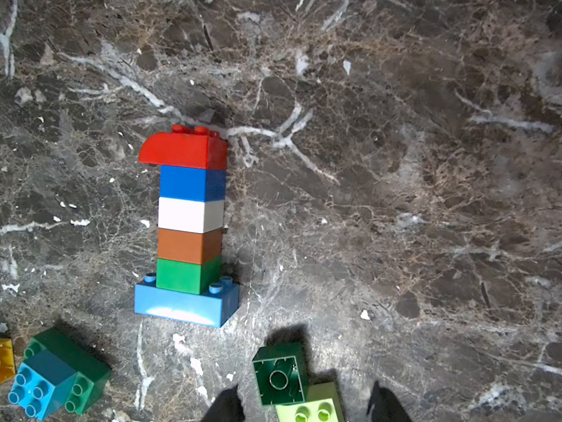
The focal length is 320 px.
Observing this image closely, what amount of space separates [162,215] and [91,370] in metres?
0.148

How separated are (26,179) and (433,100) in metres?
0.319

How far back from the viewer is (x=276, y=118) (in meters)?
0.223

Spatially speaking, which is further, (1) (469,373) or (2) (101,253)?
(2) (101,253)

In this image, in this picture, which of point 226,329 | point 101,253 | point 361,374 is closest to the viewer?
point 361,374

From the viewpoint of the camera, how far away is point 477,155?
0.194 meters

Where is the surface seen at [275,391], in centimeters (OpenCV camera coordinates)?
(-0.3, 11.8, 22.1)

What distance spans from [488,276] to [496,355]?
0.051 m

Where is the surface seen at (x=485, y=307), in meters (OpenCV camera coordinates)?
(0.136, 0.060, 0.200)

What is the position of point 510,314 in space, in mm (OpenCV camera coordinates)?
(151, 63, 197)

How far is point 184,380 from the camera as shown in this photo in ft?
0.849

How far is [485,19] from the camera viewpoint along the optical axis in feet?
0.616

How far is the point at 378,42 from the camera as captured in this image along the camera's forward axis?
0.667 feet

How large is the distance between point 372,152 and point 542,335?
156mm

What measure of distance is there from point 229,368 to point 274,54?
0.219 metres

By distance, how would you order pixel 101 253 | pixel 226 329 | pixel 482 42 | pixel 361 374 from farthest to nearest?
1. pixel 101 253
2. pixel 226 329
3. pixel 361 374
4. pixel 482 42

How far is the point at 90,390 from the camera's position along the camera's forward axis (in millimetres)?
258

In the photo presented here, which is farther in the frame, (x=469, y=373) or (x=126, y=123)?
(x=126, y=123)

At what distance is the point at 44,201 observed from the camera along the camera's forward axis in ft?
0.900

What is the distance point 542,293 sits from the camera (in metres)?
0.191

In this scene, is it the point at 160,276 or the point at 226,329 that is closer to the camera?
the point at 160,276

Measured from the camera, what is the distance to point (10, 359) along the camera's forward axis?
0.297m

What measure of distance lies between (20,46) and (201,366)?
0.274 meters
